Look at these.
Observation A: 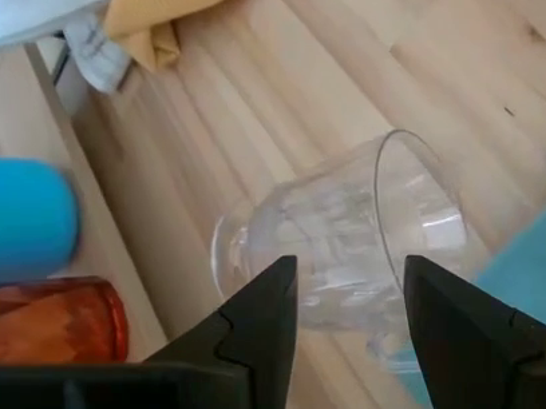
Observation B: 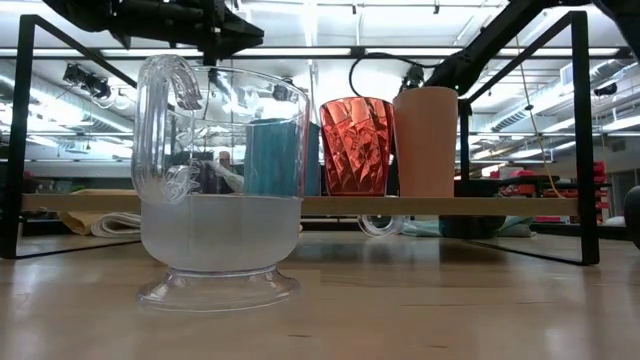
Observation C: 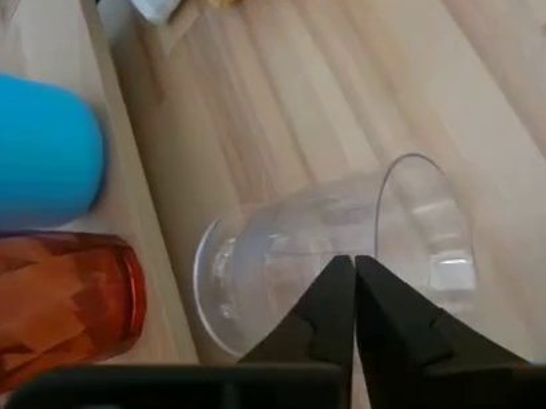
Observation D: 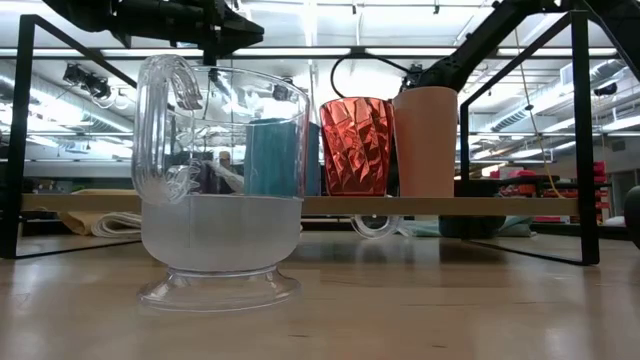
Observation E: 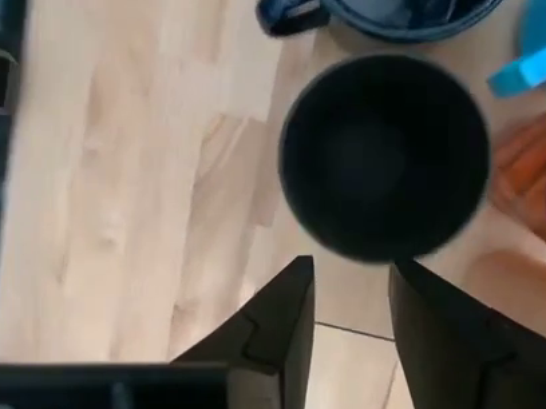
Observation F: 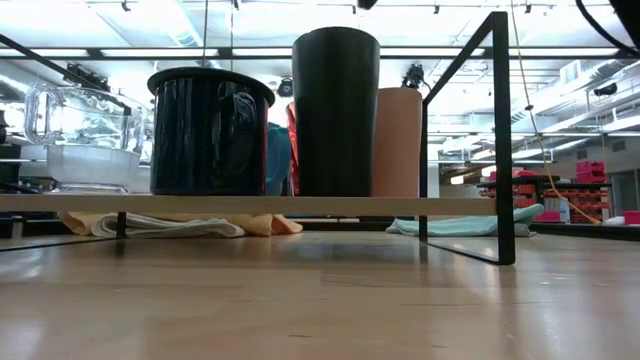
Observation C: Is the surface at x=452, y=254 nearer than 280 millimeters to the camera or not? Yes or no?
Yes.
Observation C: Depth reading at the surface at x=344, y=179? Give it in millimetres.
205 millimeters.
